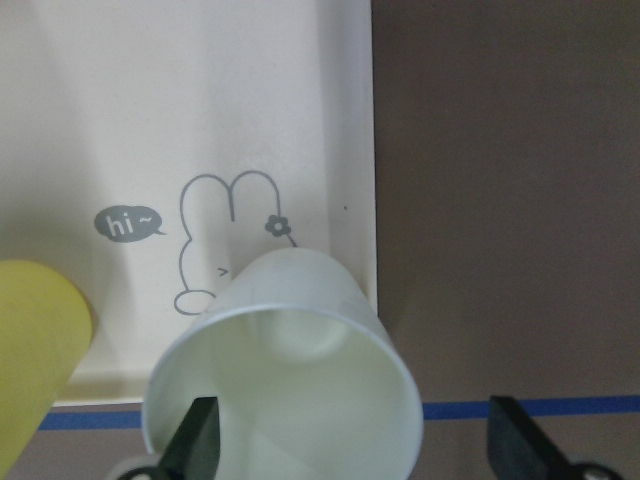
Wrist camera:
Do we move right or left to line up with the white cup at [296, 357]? Left, as far as I can tell.
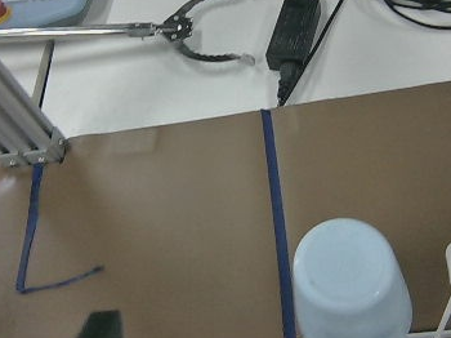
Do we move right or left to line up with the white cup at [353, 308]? Right, as far as I can tell.
